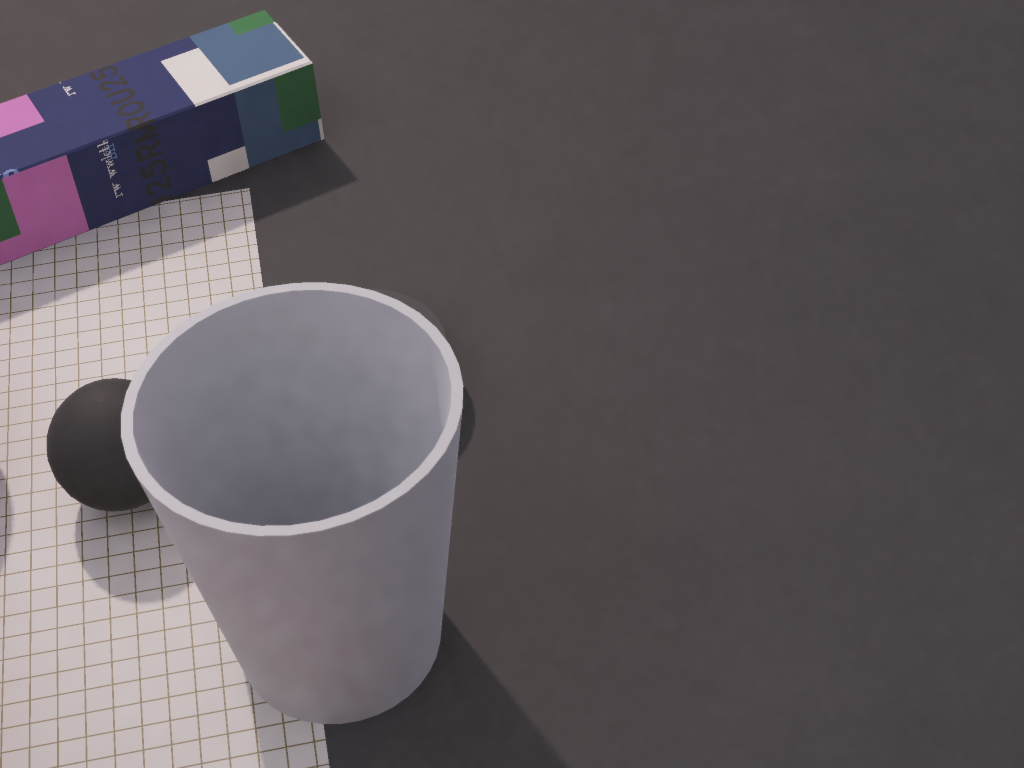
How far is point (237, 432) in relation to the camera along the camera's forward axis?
17.84 inches

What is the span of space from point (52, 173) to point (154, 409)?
0.205m

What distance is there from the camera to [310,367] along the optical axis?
1.475ft

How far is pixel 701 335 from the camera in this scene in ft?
1.853

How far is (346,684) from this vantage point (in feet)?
1.451

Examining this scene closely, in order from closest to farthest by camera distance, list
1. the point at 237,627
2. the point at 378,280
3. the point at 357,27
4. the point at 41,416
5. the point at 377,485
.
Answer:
the point at 237,627
the point at 377,485
the point at 41,416
the point at 378,280
the point at 357,27

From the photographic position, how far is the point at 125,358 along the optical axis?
56.7 cm

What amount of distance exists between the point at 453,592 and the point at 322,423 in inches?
2.80

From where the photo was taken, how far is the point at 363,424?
1.512ft

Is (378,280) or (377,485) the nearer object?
(377,485)

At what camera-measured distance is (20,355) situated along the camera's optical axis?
0.570m

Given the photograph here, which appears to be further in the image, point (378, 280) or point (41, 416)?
point (378, 280)

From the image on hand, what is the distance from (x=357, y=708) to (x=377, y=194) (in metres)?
0.238

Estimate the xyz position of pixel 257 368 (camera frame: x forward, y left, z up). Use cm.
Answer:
(44.5, 7.1, 0.4)

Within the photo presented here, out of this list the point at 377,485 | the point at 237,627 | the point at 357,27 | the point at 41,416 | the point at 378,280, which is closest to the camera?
the point at 237,627

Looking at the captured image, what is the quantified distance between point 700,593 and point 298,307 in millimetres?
154

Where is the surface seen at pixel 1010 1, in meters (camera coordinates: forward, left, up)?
(0.698, -0.219, 0.168)

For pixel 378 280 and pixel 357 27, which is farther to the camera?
pixel 357 27

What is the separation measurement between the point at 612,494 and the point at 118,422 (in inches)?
6.24

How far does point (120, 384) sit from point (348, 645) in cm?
13.1

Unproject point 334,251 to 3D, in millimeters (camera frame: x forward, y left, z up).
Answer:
(602, 67, 50)

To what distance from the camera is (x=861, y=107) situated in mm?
651

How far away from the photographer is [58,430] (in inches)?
19.48
